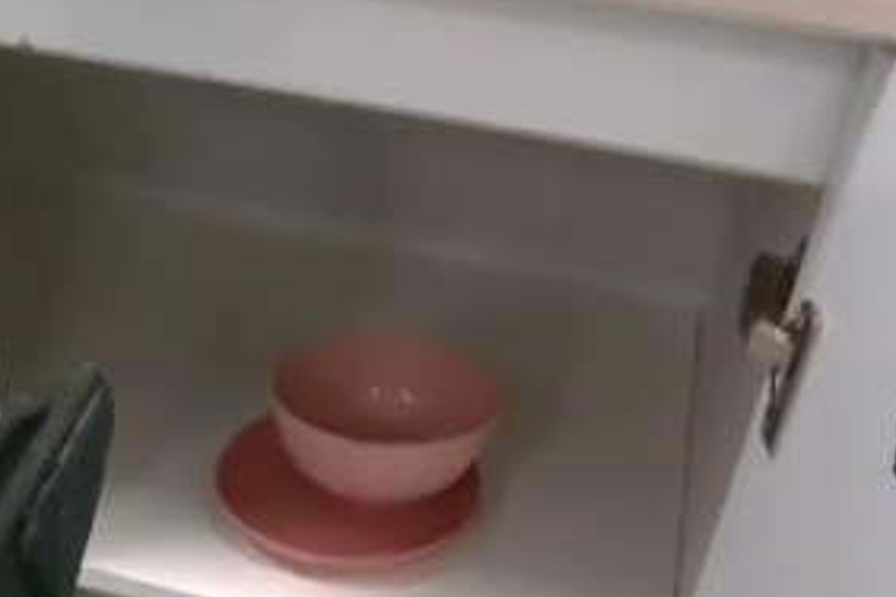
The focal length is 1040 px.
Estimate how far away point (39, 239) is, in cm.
84.9
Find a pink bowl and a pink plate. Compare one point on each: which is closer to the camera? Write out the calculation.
Pink bowl: pixel (386, 398), depth ≈ 68.1 cm
Pink plate: pixel (328, 535), depth ≈ 58.1 cm
Comparison: 58.1 < 68.1
Closer: pink plate
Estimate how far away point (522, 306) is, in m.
0.821
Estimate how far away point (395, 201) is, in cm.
87.7
